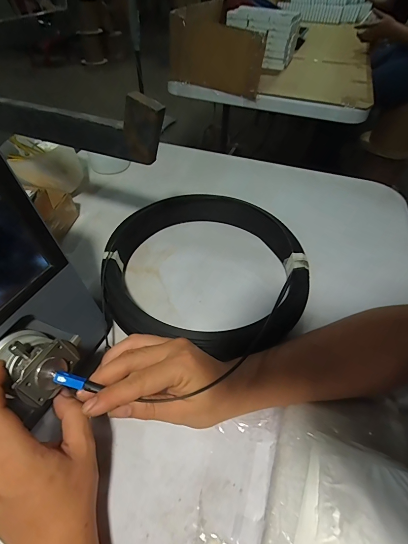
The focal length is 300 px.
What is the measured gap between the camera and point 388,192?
2.047 ft

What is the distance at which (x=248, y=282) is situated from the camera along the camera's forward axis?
1.534 feet

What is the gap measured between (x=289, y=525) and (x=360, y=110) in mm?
1078

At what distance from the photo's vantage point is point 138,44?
5.945 feet

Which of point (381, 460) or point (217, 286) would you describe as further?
point (217, 286)

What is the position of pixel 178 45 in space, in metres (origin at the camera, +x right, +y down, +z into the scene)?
(-0.080, -0.706, 0.933)

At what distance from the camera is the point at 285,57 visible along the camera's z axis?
1.076 meters

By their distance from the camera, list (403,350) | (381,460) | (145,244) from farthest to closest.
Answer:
(145,244) > (403,350) > (381,460)

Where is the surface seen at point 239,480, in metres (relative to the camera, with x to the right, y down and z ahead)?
(0.035, 0.206, 0.296)

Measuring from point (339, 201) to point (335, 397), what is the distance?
1.408 ft

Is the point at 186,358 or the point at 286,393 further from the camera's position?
the point at 286,393

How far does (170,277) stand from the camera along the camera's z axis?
46.7 cm

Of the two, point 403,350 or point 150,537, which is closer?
point 150,537

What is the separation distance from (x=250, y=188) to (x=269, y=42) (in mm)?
773

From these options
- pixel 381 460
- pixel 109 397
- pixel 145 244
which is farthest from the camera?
pixel 145 244

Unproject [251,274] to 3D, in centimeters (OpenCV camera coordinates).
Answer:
(7.5, 0.4, 47.7)

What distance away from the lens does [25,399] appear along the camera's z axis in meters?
0.245

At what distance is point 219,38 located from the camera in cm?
83.2

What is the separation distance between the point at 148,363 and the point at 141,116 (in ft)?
0.818

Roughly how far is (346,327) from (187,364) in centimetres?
18.8

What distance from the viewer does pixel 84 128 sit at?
35.0 centimetres

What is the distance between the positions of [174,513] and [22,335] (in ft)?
0.712

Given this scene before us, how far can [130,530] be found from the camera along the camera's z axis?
26.8 centimetres
